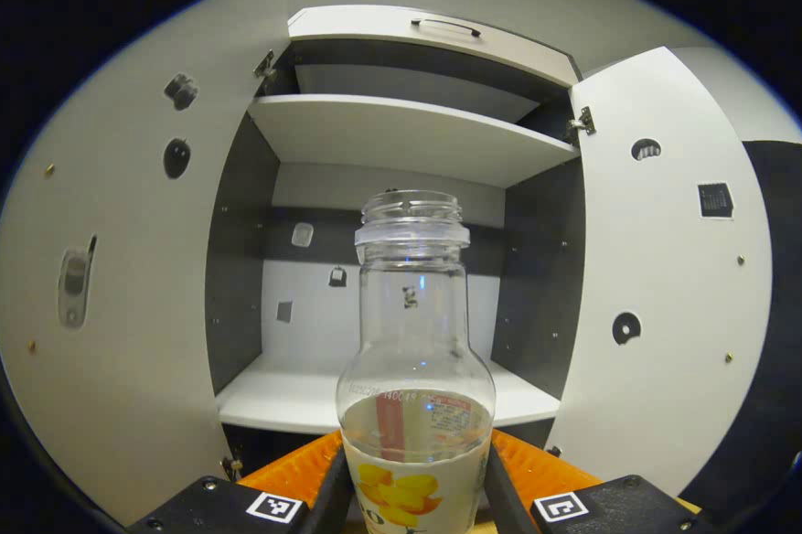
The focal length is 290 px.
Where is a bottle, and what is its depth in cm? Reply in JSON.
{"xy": [415, 379], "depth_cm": 9.2}
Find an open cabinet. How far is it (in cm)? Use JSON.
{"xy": [402, 133], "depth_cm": 37.4}
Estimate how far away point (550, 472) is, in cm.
8.6
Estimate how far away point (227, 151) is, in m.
0.234
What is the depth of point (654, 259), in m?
0.234
